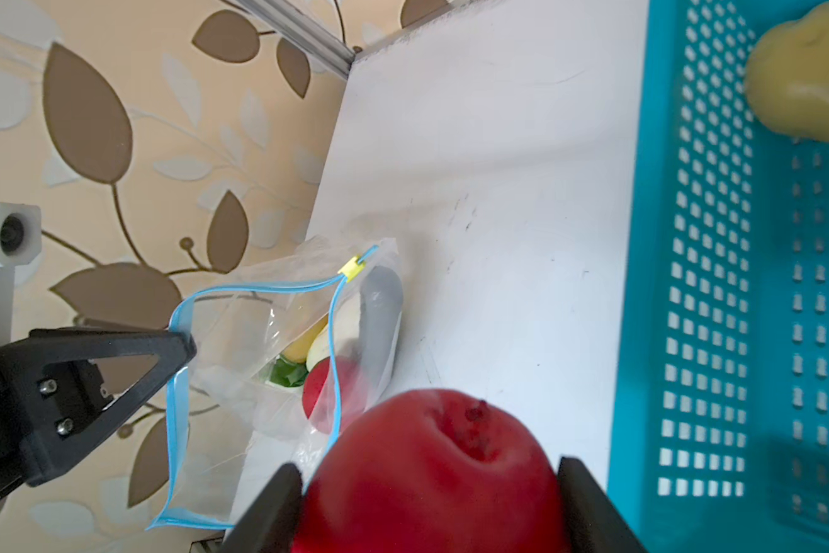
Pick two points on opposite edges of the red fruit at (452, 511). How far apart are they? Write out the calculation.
Actual size ~ 4.8 cm
Opposite edges: (302, 511), (562, 511)
Apparent size = 562 - 302 = 260 px
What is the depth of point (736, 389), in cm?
21.3
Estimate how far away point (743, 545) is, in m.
0.184
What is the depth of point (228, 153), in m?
0.625
